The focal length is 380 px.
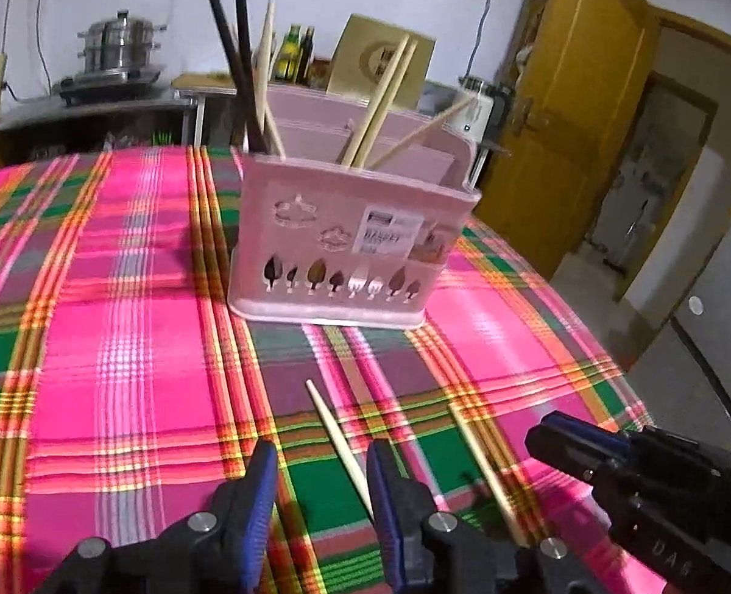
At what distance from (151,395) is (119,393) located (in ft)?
0.064

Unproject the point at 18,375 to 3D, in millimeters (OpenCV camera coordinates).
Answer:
(-199, 37, 144)

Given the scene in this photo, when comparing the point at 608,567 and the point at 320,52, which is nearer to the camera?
the point at 608,567

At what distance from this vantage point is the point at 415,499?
8.1 centimetres

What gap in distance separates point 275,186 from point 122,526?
18.4cm

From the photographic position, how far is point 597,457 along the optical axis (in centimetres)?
13.6

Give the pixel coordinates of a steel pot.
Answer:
(118, 52)

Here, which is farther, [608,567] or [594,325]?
[594,325]

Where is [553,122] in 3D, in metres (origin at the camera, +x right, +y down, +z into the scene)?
(0.836, -0.788, 1.376)

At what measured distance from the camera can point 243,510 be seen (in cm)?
7.2

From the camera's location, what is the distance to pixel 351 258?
23.5cm

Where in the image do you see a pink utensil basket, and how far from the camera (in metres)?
(342, 250), 0.228 metres

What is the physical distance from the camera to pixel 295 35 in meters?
1.192

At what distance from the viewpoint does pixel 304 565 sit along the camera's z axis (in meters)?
0.129

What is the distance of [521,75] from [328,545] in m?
1.731

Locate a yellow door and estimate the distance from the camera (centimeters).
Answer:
(570, 119), 138.8 centimeters

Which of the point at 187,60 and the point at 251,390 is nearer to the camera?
the point at 251,390

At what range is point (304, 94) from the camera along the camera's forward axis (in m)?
0.243

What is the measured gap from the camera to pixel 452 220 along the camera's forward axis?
231 mm

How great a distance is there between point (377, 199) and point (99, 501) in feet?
0.695
